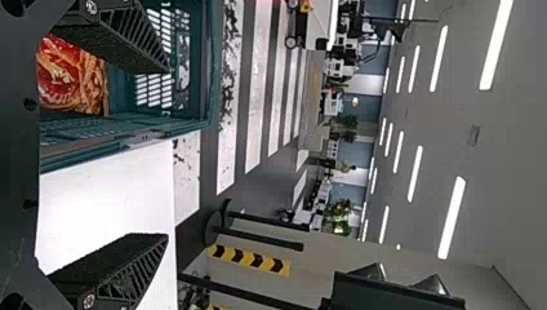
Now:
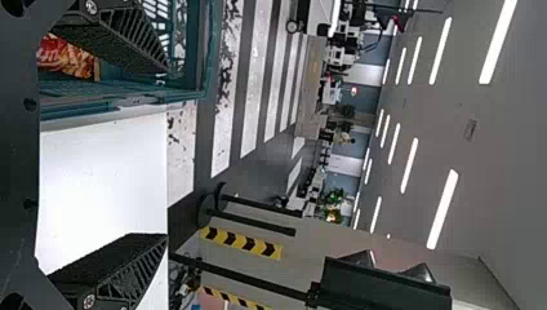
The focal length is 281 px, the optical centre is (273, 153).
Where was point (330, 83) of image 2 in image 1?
[332, 94]
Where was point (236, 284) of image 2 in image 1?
[246, 303]
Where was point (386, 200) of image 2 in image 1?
[394, 210]
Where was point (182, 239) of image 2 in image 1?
[190, 258]
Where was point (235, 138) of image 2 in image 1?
[239, 155]
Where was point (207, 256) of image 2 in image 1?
[214, 275]
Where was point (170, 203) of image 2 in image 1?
[177, 222]
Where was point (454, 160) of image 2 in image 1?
[460, 167]
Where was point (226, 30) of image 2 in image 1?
[226, 49]
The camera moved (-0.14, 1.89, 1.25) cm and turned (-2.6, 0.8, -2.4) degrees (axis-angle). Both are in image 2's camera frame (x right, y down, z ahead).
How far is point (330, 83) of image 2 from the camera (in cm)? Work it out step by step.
Match in image 1: (332, 94)
Lens distortion: small
Corrected for the turn = (332, 94) rotated by (2.6, -0.8, 2.4) degrees = (331, 83)
Parallax in x = 331 - 330 = 1 px, too small to triangulate
Depth ≈ 912.6 cm
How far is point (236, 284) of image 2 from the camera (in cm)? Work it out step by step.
Match in image 1: (246, 303)
Lens distortion: small
Corrected for the turn = (246, 303) rotated by (2.6, -0.8, 2.4) degrees = (237, 286)
Parallax in y = 286 - 284 = 2 px, too small to triangulate
Depth ≈ 267.5 cm
